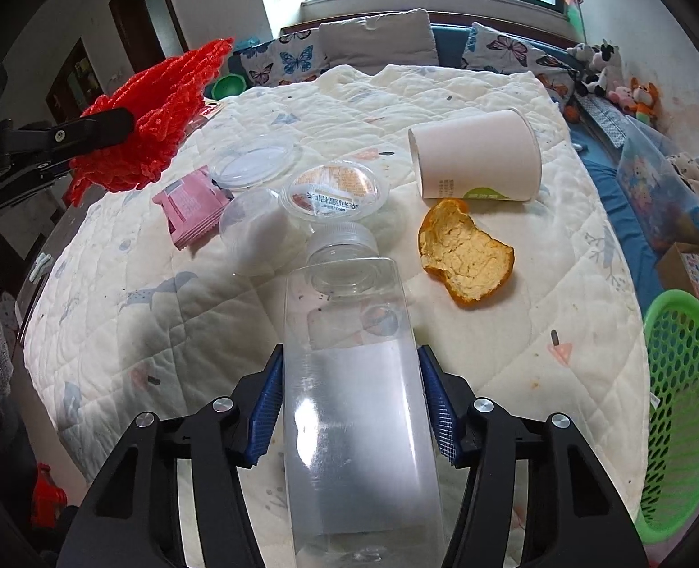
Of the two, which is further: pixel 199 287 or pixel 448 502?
pixel 199 287

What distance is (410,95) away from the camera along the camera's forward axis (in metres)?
0.324

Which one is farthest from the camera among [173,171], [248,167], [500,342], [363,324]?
[173,171]

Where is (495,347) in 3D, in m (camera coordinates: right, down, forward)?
(0.078, 0.034, 0.131)

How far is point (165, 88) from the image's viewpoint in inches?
3.18

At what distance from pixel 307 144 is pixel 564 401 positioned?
32.0 cm

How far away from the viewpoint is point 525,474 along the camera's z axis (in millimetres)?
91

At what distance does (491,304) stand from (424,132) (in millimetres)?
117

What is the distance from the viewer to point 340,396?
93mm

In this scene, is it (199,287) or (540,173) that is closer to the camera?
(540,173)

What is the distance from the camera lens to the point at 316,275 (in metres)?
0.126

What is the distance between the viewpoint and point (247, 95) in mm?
467

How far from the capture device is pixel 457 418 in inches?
2.82

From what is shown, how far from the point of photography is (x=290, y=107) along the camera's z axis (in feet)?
1.190

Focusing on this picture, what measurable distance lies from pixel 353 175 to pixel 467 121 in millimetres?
90

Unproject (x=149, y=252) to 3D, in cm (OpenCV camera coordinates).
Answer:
(-20.4, -3.1, 23.0)

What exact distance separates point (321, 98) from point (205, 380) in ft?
1.333
